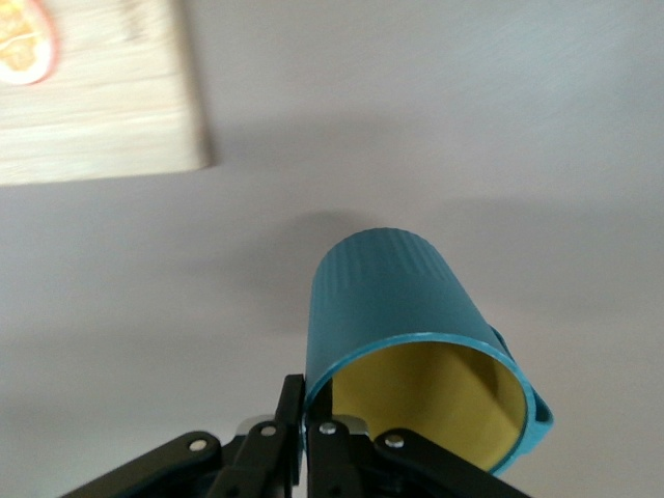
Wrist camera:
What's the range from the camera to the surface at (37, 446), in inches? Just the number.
17.3
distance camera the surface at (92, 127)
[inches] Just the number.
11.2
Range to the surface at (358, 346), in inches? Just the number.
5.2
